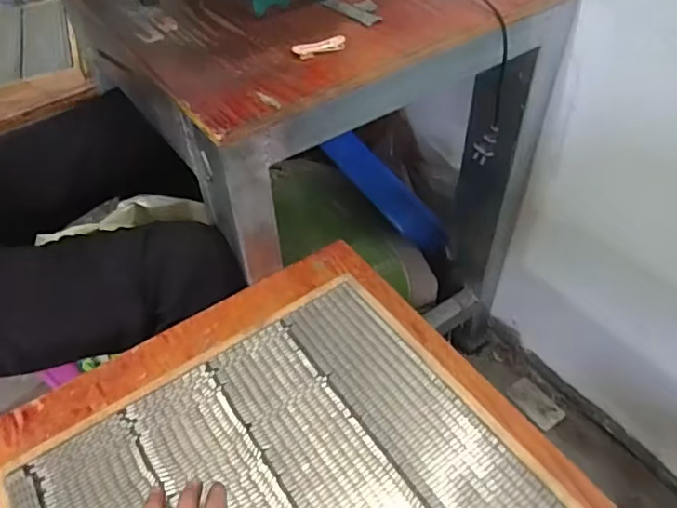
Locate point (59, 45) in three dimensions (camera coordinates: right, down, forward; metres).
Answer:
(-0.554, -0.414, 1.031)

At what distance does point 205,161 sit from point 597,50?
1.753 ft

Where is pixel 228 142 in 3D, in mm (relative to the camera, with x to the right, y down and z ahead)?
(-105, -105, 507)

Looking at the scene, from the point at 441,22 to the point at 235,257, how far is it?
0.36 meters

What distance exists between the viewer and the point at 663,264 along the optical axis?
0.81m

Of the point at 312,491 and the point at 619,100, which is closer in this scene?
the point at 312,491

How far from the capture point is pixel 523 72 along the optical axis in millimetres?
754

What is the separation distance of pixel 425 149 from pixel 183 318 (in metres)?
0.65

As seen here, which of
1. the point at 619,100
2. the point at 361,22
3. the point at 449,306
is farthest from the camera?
the point at 449,306

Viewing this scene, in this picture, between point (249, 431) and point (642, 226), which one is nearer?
point (249, 431)

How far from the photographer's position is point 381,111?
618 mm

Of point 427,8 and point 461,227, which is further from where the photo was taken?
point 461,227

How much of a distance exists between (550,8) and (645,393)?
651mm

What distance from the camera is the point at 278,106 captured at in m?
0.52

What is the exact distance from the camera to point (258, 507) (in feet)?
1.50

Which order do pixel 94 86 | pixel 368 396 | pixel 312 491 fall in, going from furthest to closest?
pixel 94 86 → pixel 368 396 → pixel 312 491

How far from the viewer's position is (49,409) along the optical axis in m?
0.55

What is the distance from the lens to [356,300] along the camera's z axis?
1.983ft

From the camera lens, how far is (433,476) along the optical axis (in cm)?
47.6

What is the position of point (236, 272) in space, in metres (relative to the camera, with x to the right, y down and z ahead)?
(-0.122, 0.021, 0.642)

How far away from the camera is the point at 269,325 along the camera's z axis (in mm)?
583

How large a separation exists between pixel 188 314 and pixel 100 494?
0.22 metres

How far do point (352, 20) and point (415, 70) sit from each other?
0.11 m
